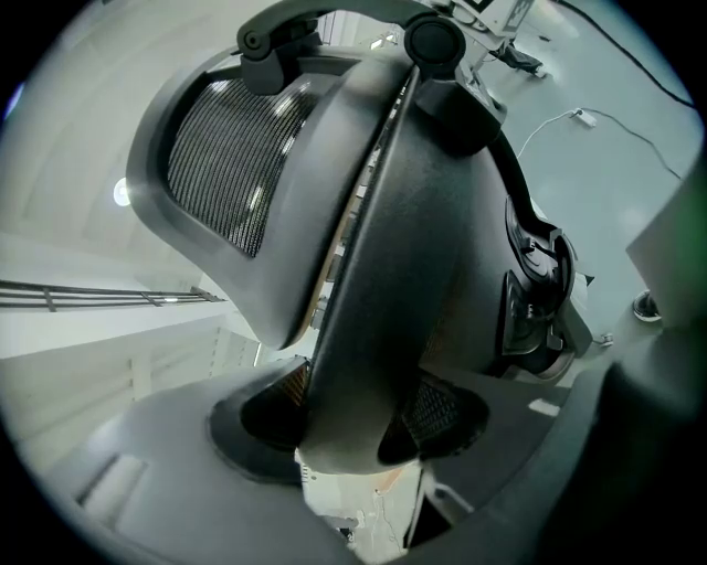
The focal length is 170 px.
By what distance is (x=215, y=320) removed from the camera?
1852 millimetres

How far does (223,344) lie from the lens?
2.520 metres

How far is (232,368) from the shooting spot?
9.926 feet
